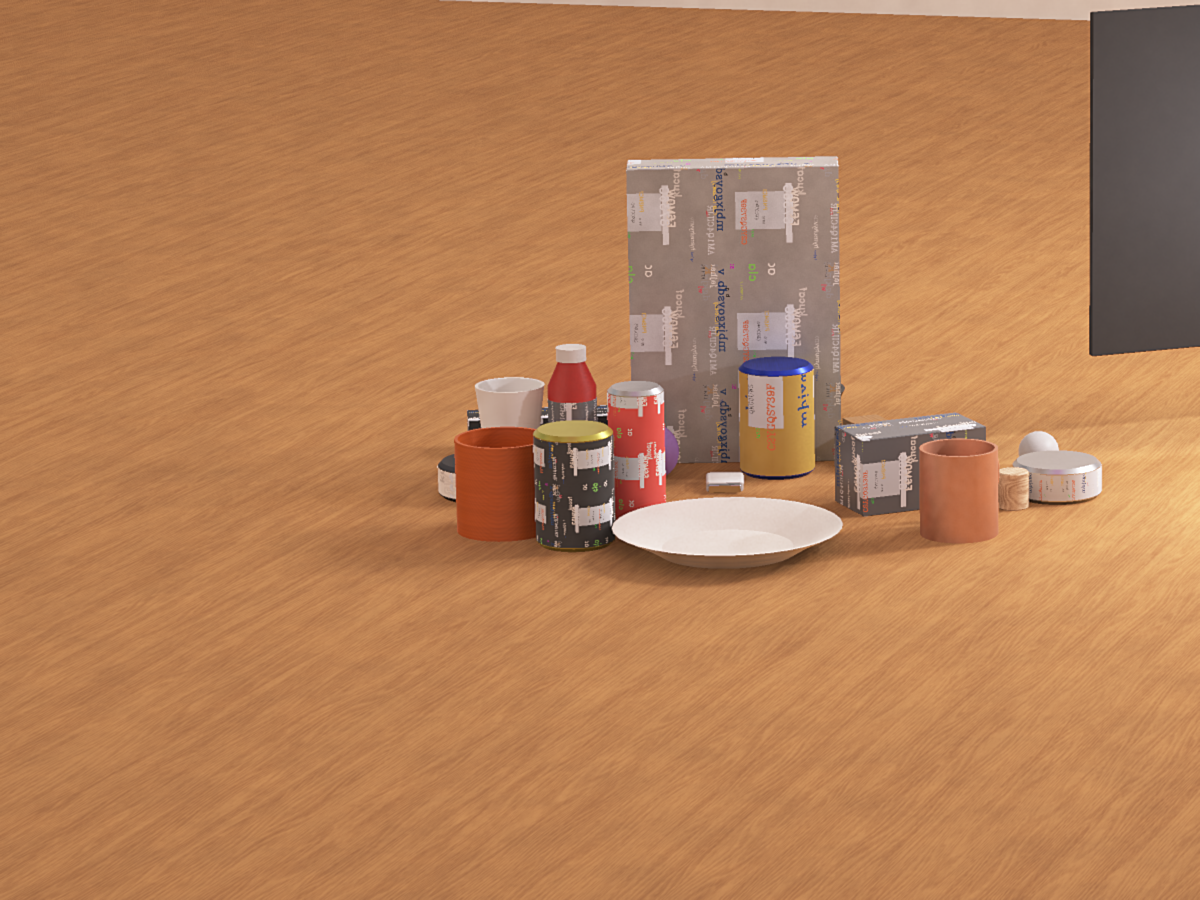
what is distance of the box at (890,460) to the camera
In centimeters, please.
Roughly 396 centimeters.

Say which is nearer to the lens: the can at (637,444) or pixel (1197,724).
Pixel (1197,724).

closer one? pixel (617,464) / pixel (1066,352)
Pixel (617,464).

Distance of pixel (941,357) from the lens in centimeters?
Roughly 464 centimeters.

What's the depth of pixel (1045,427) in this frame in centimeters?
Roughly 430 centimeters.

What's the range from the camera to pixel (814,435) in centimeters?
Roughly 413 centimeters.

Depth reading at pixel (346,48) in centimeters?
Roughly 715 centimeters.

